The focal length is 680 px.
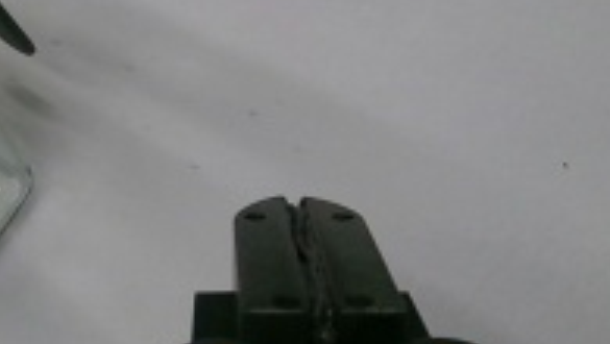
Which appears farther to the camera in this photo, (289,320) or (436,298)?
(436,298)

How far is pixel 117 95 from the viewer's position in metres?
0.241

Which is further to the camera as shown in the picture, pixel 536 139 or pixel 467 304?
pixel 536 139

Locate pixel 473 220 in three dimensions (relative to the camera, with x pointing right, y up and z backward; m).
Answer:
(0.049, -0.014, -0.204)

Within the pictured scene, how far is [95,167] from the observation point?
0.739ft

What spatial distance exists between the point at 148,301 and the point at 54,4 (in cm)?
14.0

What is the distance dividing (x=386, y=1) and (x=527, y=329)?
128mm

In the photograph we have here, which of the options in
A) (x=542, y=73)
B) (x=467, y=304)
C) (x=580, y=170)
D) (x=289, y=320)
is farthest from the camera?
(x=542, y=73)

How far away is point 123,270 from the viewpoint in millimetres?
203

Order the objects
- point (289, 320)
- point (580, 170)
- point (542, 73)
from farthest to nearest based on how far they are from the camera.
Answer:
point (542, 73) → point (580, 170) → point (289, 320)

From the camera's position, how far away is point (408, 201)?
20.9 centimetres

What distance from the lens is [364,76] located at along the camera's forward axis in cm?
23.6

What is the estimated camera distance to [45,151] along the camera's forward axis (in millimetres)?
231

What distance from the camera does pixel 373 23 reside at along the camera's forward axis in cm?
24.9

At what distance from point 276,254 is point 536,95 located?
160mm

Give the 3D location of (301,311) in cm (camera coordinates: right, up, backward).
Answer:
(-0.1, -1.6, -7.9)

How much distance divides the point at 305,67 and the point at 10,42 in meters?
0.102

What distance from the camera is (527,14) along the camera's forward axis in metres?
0.245

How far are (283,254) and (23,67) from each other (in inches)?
7.86

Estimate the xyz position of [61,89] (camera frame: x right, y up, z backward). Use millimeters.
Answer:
(-90, 31, -245)

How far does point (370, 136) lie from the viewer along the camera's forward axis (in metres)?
0.223

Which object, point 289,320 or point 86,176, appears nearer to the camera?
point 289,320
